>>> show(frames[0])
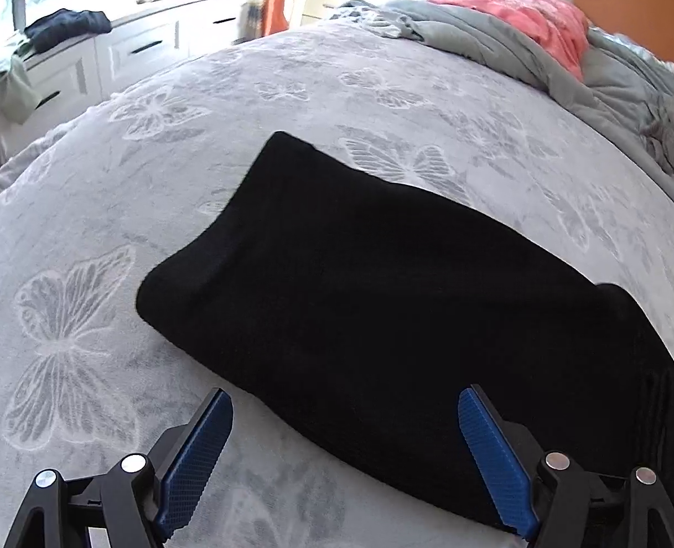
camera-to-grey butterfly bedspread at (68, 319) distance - 0.16 m.
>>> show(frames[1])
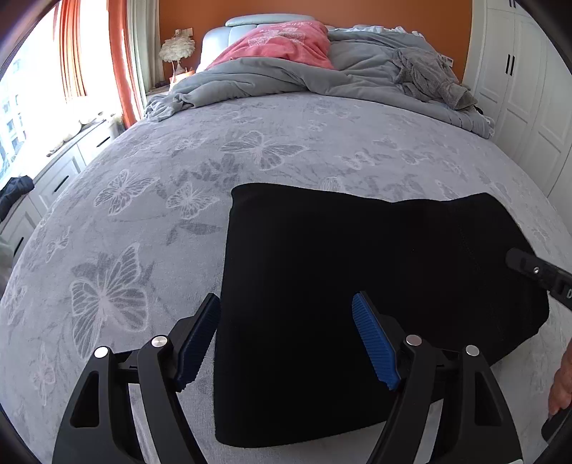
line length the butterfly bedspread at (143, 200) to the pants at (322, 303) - 0.28 m.
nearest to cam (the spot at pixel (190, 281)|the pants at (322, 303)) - The pants at (322, 303).
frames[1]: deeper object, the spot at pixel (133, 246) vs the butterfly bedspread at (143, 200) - The butterfly bedspread at (143, 200).
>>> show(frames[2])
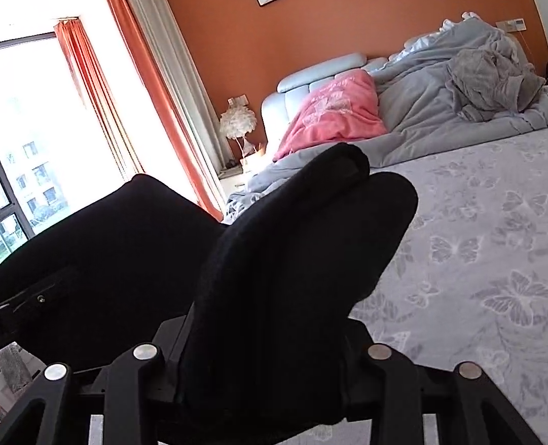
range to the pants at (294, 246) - 0.09 m.
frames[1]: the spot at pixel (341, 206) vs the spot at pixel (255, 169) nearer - The spot at pixel (341, 206).
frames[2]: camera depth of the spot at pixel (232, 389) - 0.07 m.
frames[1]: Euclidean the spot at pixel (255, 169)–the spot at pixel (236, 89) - 0.52 m.
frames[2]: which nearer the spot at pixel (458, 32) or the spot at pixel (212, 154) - The spot at pixel (458, 32).
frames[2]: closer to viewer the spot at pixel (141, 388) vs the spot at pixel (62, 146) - The spot at pixel (141, 388).
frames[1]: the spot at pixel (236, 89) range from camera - 0.61 m.
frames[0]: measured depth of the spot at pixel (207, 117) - 0.30 m.
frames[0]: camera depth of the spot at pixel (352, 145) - 0.31 m.
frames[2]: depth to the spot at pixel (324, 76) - 1.85 m.
